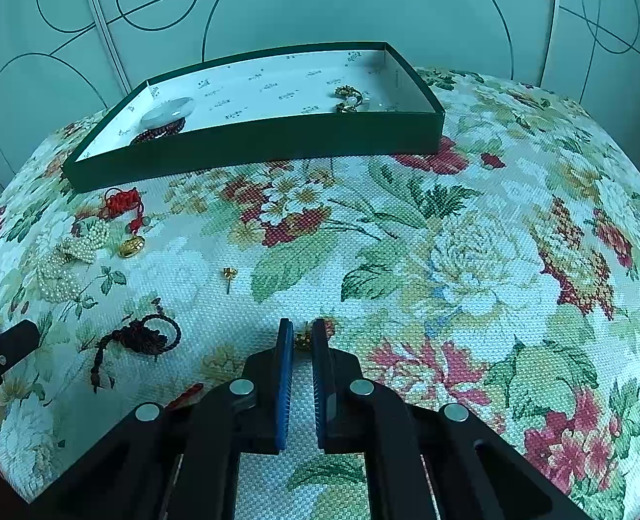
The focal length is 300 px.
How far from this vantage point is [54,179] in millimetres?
258

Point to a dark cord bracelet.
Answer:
[141, 337]

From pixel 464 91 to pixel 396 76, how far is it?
0.086 meters

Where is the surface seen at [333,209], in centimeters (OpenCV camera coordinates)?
(0.8, -3.0, 17.8)

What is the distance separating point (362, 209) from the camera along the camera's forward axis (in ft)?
0.579

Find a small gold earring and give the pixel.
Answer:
(303, 341)

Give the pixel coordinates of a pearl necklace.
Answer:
[67, 257]

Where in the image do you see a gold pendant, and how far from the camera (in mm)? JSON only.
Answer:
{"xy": [131, 245], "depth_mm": 172}

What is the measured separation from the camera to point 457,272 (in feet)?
0.477

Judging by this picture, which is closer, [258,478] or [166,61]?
[258,478]

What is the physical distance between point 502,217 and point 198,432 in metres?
0.192

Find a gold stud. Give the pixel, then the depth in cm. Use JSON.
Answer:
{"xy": [229, 276], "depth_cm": 15.2}

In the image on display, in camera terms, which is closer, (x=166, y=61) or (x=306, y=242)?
(x=306, y=242)

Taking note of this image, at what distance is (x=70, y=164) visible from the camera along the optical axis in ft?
0.630

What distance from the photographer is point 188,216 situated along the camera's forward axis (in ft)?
0.608

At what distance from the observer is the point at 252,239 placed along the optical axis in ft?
0.552

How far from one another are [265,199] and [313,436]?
0.141 metres

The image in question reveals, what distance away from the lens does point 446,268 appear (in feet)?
0.483

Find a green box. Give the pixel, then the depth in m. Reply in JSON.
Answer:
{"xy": [254, 144], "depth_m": 0.197}

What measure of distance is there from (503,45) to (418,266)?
0.438 metres

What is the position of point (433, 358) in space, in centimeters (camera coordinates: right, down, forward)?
(5.0, 4.3, 12.1)

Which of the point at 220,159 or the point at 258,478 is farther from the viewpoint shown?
the point at 220,159

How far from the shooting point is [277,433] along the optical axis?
0.068 m
